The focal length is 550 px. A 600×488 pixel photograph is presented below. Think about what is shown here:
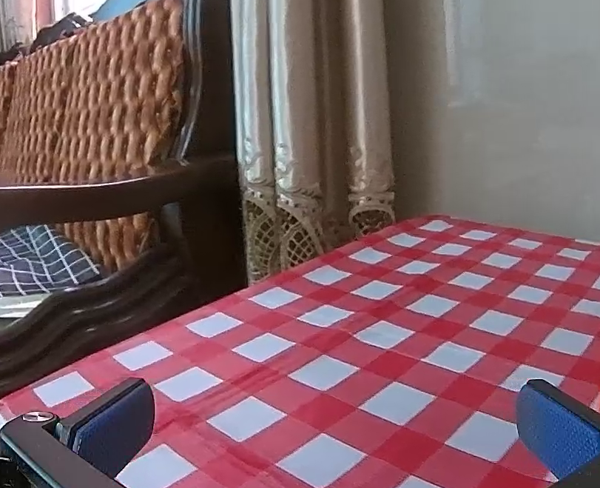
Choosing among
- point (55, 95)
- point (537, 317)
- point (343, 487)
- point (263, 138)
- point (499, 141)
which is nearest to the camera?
point (343, 487)

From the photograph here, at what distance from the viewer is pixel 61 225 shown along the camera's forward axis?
1051 millimetres

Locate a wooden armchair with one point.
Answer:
(64, 184)

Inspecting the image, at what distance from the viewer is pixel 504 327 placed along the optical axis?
378 millimetres

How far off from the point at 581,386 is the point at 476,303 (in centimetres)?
13.8

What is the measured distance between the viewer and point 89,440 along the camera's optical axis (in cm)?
10.1

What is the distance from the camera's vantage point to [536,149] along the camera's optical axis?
607 mm

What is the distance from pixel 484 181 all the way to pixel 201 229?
0.400 m

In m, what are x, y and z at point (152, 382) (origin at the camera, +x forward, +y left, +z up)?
(0.335, 0.095, -0.087)

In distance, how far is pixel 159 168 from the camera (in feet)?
2.481

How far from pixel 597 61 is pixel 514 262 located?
0.841ft

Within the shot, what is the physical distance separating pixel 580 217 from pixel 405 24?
1.121ft

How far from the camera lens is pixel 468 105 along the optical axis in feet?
2.161

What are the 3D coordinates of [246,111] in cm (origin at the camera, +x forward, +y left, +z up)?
(70.3, 7.0, 17.2)

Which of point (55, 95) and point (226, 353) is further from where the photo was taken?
point (55, 95)

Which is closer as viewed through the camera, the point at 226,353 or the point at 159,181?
the point at 226,353

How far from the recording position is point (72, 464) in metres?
0.079

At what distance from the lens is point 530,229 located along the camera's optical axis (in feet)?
2.077
